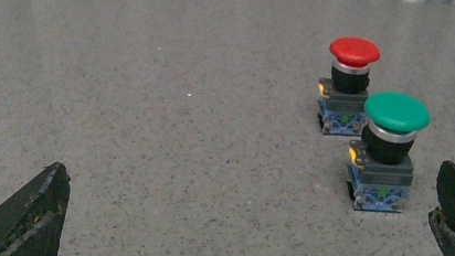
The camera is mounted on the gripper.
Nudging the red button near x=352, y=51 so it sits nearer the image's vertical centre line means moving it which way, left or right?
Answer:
left
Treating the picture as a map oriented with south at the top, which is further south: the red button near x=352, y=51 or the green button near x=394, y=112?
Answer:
the red button
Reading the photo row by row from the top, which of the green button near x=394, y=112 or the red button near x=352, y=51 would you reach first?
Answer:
the red button
